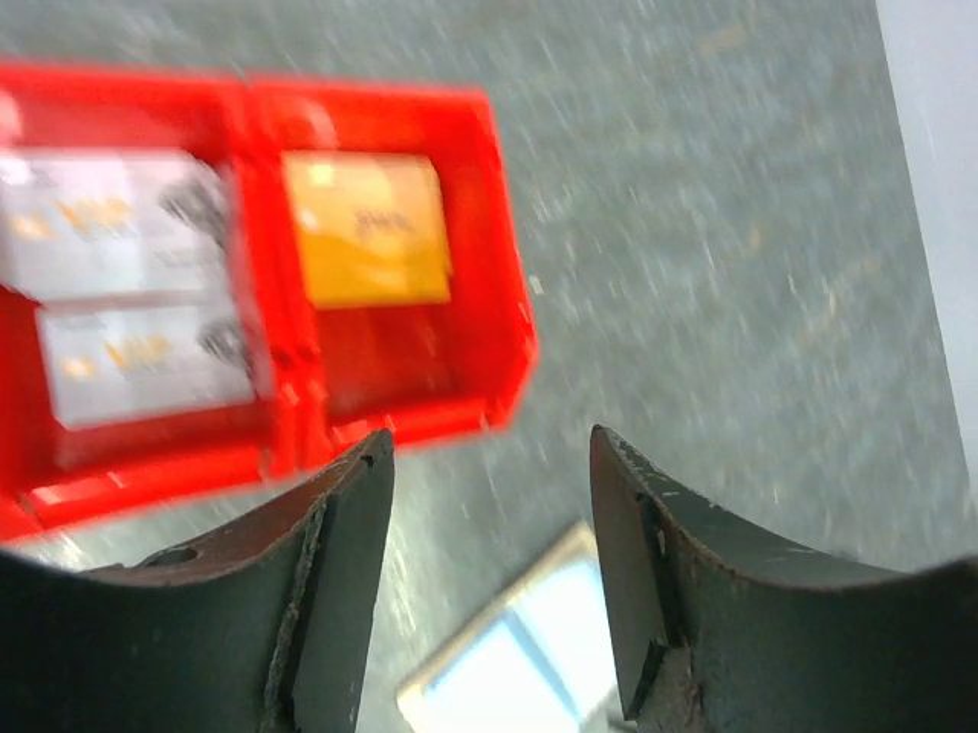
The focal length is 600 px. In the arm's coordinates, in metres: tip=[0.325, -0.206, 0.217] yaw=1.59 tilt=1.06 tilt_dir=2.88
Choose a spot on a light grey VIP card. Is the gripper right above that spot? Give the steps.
Light grey VIP card: at (119, 365)
Where the gripper would land: (326, 448)
Gap right in the image ≈ -0.101 m
Gap up in the image ≈ 0.040 m
Image right, in the arm's axes = (cos(yaw), sin(yaw)) = (cos(1.59), sin(1.59)) = (-0.019, 1.000)
Image up, in the arm's axes = (-sin(yaw), cos(yaw)) = (-1.000, -0.019)
Move = gap right × image right + gap up × image up = -0.101 × (-0.019, 1.000) + 0.040 × (-1.000, -0.019) = (-0.038, -0.102) m
New position = tip + move = (0.325, -0.206) + (-0.038, -0.102) = (0.287, -0.308) m
Distance to move = √((-0.038)² + (-0.102)²) = 0.109 m
Lined up (within 0.02 m)? 0.109 ≥ 0.02, so no
